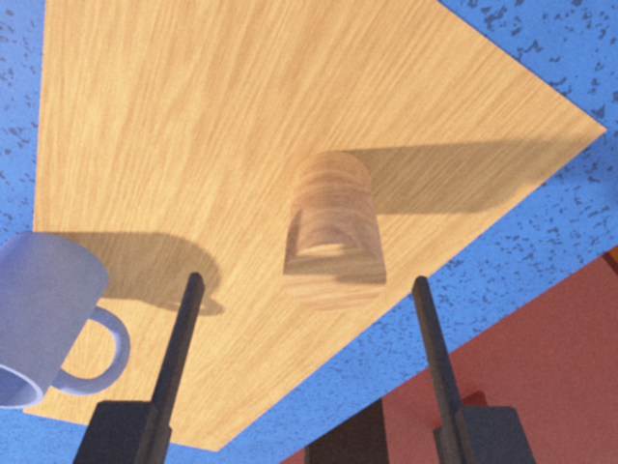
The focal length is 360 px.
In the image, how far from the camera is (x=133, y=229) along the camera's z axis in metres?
0.227

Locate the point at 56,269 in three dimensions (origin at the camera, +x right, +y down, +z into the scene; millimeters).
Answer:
(-153, 22, 219)

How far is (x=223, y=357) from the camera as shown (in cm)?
33.0

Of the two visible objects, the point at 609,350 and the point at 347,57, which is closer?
the point at 347,57

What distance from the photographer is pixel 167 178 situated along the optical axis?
0.657 ft

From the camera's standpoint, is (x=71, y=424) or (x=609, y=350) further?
(x=609, y=350)

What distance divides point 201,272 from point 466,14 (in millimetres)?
209

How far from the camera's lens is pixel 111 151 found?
0.190m

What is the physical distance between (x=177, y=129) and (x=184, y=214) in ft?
0.182

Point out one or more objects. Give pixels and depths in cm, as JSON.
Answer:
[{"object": "mug", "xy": [50, 317], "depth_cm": 20.5}, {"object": "cylinder", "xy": [333, 236], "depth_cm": 13.8}]

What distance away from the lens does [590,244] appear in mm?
225

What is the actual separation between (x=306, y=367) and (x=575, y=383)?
8.328 feet

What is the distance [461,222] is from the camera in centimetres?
21.6

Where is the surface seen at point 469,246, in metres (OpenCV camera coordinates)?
(0.102, 0.009, 0.230)

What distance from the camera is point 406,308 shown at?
0.903 feet

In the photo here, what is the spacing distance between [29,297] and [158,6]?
16.8cm

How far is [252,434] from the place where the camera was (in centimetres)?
46.0

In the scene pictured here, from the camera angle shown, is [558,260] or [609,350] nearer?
[558,260]
